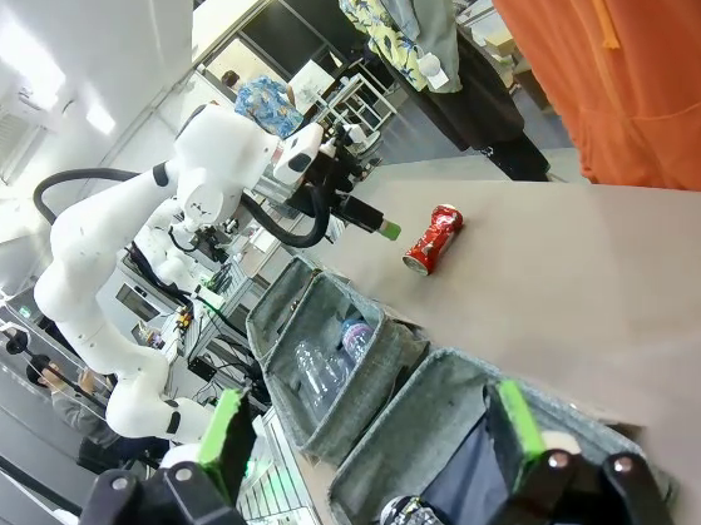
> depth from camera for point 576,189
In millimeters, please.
585
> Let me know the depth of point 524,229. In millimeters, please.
627
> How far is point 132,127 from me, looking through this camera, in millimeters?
4975
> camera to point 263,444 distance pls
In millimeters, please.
1096
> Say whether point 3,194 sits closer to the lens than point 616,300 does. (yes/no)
no
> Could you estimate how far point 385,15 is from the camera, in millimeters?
1393
